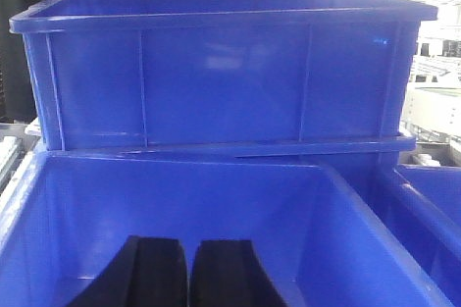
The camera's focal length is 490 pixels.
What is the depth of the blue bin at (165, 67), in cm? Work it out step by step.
Real size ≈ 42.7 cm
Edge pixels: (31, 72), (411, 60)
Size in the image = √((411 - 31)² + (72 - 60)²) = 380 px
Distance = focal length × real size / size in the image = 490 × 42.7 / 380 = 55.1 cm
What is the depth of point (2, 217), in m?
0.421
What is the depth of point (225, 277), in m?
0.100
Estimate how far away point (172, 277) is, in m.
0.101
